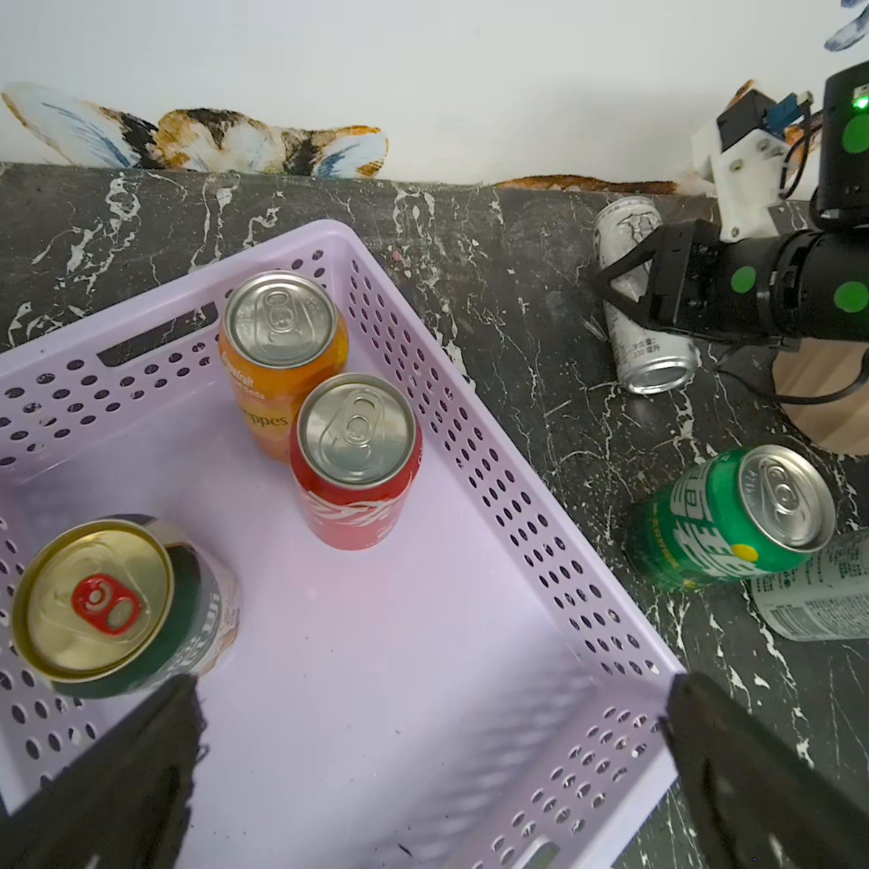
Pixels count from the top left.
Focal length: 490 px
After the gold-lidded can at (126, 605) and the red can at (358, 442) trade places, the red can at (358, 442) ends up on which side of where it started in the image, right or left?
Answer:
left
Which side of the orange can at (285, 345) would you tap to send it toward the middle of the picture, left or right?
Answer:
left
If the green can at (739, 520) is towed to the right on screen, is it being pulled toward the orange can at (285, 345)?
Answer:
no
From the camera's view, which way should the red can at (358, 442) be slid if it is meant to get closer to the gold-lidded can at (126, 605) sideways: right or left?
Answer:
left
